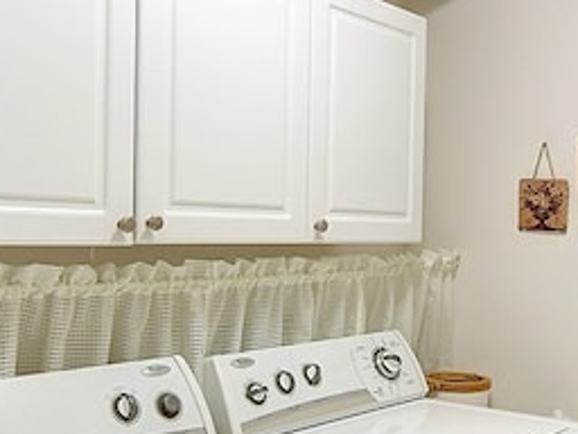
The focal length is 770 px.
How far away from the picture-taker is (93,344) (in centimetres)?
159

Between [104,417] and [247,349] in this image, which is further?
[247,349]

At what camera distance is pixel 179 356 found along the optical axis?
1.70 metres

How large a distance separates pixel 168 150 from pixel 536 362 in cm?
133

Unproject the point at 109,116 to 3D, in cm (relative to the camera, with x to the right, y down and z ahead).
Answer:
(-32, -18, 145)

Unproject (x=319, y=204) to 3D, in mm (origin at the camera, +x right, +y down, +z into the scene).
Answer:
(78, -29, 1844)

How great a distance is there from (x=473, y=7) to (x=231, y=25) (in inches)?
44.1

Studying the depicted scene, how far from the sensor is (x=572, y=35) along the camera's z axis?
2200 mm

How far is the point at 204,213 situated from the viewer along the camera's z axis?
5.24 feet

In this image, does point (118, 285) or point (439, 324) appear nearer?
point (118, 285)

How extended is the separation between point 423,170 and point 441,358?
61cm

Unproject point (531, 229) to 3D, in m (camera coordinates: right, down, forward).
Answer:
(0.74, 0.04, 2.26)

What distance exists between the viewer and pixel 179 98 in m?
1.55

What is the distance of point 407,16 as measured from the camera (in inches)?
82.2

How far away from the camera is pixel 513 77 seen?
7.66 feet

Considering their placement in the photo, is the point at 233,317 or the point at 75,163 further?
the point at 233,317

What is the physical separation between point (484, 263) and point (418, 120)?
0.55m

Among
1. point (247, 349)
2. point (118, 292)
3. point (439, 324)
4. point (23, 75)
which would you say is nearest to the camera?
point (23, 75)

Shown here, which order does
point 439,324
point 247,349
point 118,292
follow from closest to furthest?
point 118,292
point 247,349
point 439,324

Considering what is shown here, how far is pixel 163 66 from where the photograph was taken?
152 centimetres

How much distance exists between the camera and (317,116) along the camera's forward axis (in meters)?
1.83

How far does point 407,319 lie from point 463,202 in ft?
1.45

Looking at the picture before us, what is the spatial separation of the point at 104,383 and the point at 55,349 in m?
0.13
